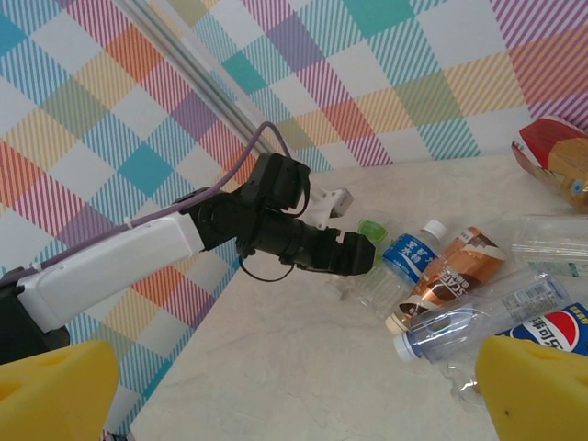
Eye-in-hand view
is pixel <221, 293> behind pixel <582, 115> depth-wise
yes
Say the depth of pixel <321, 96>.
Pixel <321, 96> sits about 69.6 centimetres away.
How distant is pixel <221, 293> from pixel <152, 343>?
They're about 19.4 centimetres apart.
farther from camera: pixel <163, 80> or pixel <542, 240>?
Probably pixel <163, 80>.
